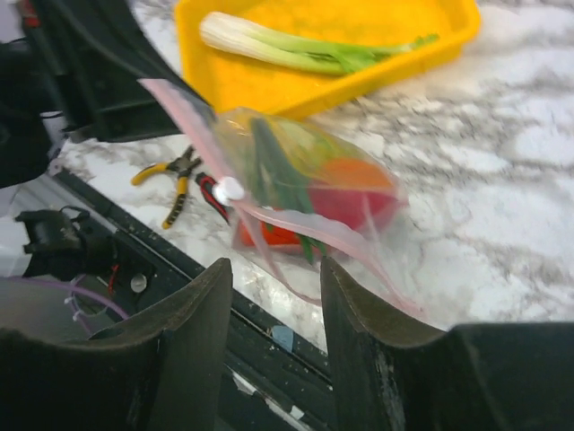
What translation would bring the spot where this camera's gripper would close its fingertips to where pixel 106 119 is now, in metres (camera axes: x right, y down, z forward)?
(-0.122, -0.088, 0.094)

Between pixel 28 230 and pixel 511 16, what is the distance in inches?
25.71

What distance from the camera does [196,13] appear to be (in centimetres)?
54.0

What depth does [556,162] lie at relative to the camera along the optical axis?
0.38 metres

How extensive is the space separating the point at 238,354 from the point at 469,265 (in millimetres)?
314

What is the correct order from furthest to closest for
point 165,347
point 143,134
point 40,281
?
1. point 40,281
2. point 143,134
3. point 165,347

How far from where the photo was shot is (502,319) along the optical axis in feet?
1.23

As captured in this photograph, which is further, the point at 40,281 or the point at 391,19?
the point at 40,281

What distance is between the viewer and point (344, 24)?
1.614 feet

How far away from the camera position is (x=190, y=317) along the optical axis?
0.282 feet

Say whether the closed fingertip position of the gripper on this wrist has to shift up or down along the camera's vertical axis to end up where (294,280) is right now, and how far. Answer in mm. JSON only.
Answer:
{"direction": "down", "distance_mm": 63}

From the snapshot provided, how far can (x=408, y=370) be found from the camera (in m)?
0.05

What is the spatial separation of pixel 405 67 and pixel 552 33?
166mm

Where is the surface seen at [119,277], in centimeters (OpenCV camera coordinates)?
(-27.3, 9.6, 56.4)

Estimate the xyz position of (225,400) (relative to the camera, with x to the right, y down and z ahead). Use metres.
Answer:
(-0.086, 0.246, 0.472)

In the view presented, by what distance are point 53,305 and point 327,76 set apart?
0.60m

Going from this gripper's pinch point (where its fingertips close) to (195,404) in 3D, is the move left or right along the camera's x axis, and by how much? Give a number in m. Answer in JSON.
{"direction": "left", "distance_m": 0.018}

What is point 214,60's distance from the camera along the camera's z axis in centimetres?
56.5

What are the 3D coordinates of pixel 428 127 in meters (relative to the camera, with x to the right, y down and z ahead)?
(0.171, -0.111, 0.432)

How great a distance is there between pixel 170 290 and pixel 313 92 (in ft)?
1.15

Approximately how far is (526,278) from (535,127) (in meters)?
0.17

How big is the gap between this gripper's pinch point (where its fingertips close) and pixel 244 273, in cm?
35.2

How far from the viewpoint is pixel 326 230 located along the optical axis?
233 mm

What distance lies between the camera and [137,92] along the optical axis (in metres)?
0.23

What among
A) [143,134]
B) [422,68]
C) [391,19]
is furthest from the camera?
[391,19]

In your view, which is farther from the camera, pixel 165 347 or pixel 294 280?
pixel 294 280
